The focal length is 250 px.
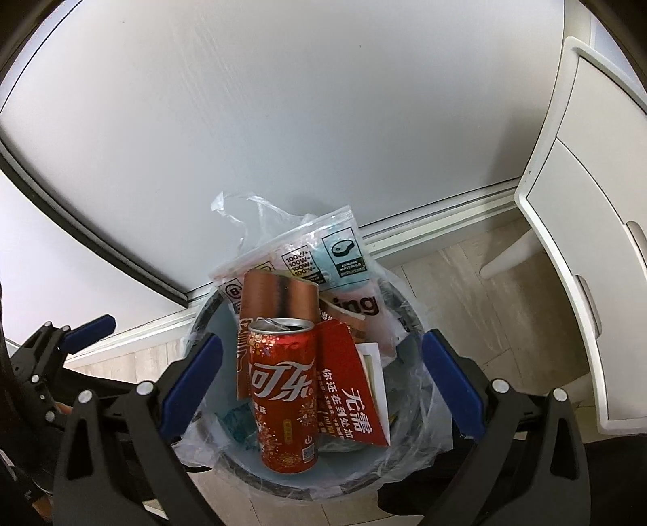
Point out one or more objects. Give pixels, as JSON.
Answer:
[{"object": "can", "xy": [283, 401]}, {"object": "bin", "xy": [227, 453]}]

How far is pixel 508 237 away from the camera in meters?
0.414
